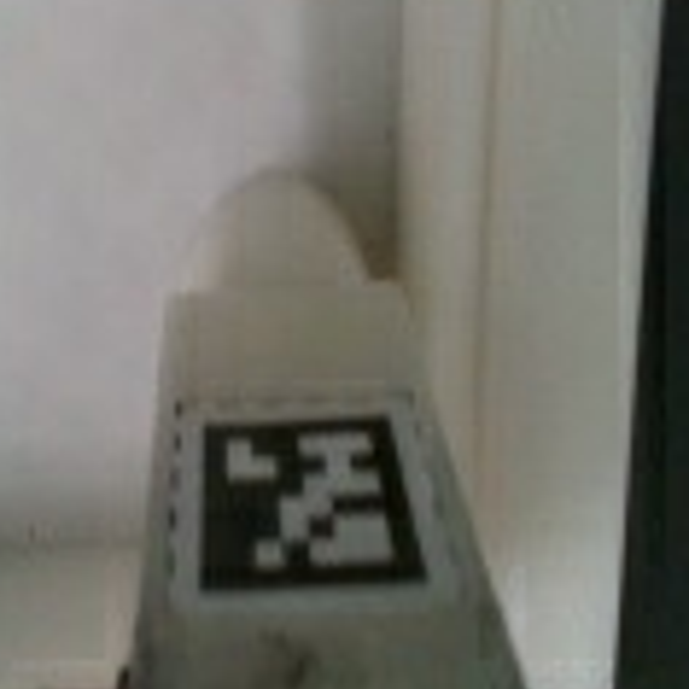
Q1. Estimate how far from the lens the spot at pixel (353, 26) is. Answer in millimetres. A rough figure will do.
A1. 142

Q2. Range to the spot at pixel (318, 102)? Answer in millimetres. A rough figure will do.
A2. 144

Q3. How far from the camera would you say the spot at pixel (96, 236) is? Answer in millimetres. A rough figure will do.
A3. 142

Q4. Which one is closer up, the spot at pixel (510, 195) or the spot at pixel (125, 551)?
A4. spot at pixel (510, 195)

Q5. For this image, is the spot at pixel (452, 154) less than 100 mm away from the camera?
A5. no

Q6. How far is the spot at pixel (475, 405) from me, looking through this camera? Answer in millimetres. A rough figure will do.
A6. 129

